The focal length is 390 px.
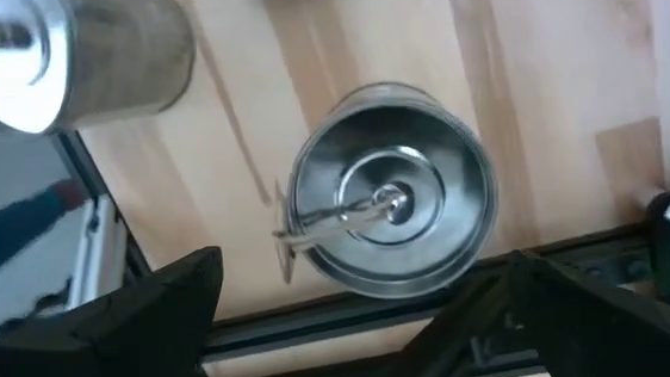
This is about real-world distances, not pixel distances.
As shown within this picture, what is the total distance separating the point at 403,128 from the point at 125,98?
0.124 metres

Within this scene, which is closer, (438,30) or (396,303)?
(438,30)

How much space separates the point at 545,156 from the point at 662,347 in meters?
0.169

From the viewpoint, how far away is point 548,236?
22.8 cm

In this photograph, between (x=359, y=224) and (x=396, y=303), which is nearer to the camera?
(x=359, y=224)

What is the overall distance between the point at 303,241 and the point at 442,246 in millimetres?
53

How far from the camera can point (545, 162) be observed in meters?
0.215

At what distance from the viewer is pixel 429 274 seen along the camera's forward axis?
0.149 m

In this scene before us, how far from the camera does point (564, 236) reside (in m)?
0.227

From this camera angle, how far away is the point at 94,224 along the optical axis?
0.245 m

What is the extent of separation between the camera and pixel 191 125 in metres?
0.231

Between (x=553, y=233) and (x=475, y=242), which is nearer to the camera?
(x=475, y=242)

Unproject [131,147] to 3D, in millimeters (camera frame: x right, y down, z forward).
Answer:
(-127, -26, 239)

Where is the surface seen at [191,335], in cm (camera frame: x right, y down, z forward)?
(-3.3, 3.4, 8.6)

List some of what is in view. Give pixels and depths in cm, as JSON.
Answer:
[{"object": "shiny silver tin", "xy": [389, 205], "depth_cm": 14.1}]

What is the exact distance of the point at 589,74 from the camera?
0.198 meters

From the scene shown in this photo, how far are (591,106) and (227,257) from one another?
231 millimetres

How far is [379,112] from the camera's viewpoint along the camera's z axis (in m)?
0.131
